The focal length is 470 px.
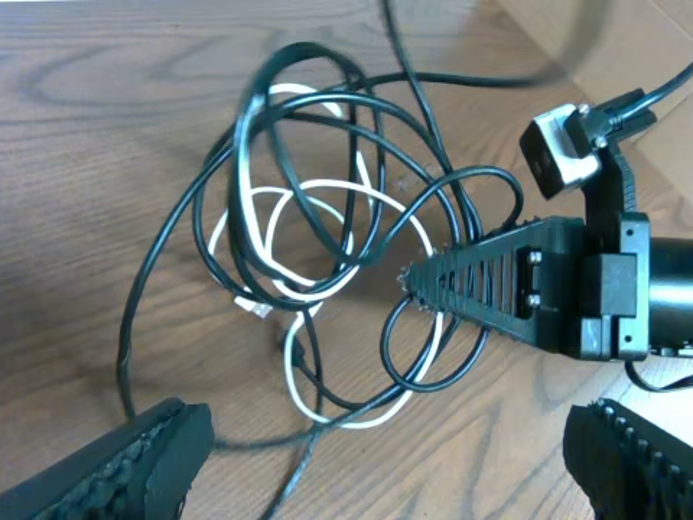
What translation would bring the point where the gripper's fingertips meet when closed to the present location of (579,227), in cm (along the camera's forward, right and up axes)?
(11.8, 10.2, 4.9)

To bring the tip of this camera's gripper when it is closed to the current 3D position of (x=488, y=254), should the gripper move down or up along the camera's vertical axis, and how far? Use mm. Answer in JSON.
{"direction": "up", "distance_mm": 36}

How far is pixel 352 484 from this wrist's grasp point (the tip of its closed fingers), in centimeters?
26.0

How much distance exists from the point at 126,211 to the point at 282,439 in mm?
207

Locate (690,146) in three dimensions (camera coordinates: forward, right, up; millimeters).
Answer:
(731, 579, 191)

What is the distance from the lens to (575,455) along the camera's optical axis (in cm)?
9.8

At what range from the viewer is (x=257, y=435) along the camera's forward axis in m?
0.321

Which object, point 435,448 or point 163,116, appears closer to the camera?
point 435,448

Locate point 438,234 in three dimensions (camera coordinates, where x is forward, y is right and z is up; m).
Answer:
(0.482, 0.096, 0.026)

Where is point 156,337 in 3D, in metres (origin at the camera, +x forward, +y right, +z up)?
(0.332, -0.128, -0.053)

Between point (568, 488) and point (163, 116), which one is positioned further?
point (163, 116)

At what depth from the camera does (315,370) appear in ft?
1.176

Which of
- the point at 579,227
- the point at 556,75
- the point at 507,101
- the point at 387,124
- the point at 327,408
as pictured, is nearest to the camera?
the point at 579,227

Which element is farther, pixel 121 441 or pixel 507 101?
pixel 507 101

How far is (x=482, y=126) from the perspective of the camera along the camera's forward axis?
624mm

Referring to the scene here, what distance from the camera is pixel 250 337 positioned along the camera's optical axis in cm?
35.5

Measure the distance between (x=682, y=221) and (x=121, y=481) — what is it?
2.847 feet

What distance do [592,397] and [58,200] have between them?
49.5cm

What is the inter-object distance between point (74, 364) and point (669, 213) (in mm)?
812

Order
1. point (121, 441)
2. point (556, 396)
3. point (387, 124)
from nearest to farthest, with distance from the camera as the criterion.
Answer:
point (121, 441), point (556, 396), point (387, 124)

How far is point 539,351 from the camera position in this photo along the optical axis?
17.76 inches

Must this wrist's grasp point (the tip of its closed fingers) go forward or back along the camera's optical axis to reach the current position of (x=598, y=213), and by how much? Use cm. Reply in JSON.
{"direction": "forward", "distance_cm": 12.7}

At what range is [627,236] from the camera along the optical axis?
0.184m

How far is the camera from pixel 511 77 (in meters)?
0.731

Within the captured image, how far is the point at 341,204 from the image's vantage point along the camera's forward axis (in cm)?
45.4

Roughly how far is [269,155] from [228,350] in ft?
0.646
